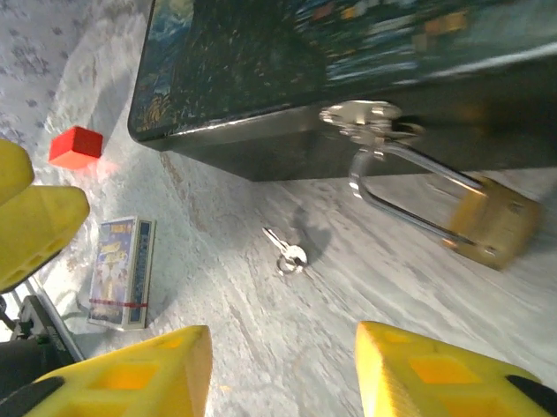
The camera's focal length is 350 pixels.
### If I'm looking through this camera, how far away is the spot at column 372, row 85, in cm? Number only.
9.1

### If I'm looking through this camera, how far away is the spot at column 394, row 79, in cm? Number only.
8.8

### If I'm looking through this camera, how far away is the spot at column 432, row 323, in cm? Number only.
14.9

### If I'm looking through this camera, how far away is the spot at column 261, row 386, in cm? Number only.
19.6

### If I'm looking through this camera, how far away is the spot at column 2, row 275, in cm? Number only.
16.5

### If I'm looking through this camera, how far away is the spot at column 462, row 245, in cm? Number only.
12.6

